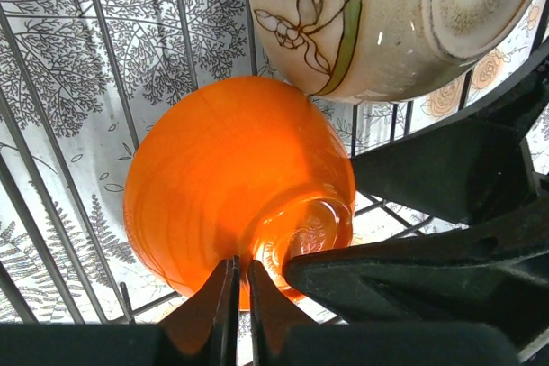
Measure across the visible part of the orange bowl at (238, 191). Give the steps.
Actual span ~ 10.0 cm
Opposite edges: (126, 183), (354, 191)
Span in the image = sqrt((354 - 126)**2 + (191 - 183)**2) = 228 px
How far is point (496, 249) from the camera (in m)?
0.104
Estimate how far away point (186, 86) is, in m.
0.187
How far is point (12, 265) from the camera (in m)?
0.187
